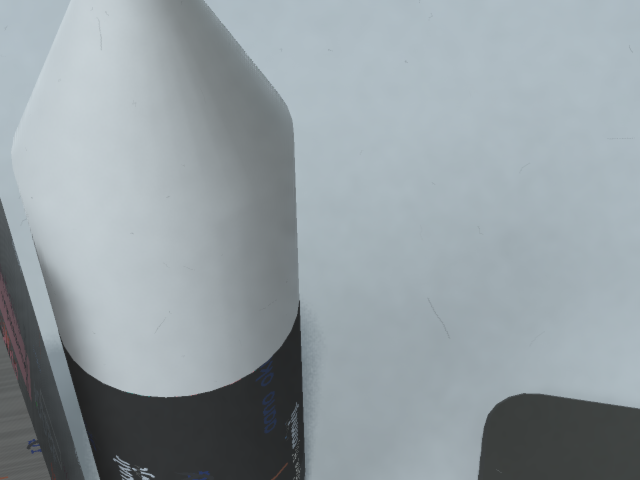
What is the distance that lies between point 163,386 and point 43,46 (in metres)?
0.469

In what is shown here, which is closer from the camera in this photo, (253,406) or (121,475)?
(253,406)

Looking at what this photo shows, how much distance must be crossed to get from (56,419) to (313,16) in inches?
17.14

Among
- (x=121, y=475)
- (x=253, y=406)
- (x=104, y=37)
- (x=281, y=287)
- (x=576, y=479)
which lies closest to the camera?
(x=104, y=37)

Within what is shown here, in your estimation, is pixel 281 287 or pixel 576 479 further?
pixel 576 479

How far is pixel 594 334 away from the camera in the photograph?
585 mm

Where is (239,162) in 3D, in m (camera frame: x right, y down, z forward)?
(-0.023, -0.023, 0.318)

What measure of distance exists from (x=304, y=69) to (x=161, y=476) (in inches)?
15.88

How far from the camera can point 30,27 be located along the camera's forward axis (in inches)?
30.97

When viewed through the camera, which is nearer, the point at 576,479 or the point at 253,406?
the point at 253,406

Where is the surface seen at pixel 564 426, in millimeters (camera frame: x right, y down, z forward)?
(119, 91, 532)

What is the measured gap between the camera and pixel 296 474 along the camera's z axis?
0.454 meters

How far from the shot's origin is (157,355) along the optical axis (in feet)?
1.156

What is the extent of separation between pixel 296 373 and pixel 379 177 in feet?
0.915

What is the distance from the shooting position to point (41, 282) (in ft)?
2.016

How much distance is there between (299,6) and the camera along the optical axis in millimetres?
802

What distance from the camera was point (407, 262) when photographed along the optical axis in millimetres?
623

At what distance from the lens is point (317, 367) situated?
1.874 feet

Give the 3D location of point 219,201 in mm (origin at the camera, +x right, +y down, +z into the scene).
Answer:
(-29, -11, 316)

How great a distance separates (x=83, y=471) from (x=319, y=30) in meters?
0.381

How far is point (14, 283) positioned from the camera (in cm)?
38.3

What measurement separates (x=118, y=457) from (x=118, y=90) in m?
0.163

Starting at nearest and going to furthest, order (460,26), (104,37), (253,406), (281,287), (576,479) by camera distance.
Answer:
1. (104,37)
2. (281,287)
3. (253,406)
4. (576,479)
5. (460,26)
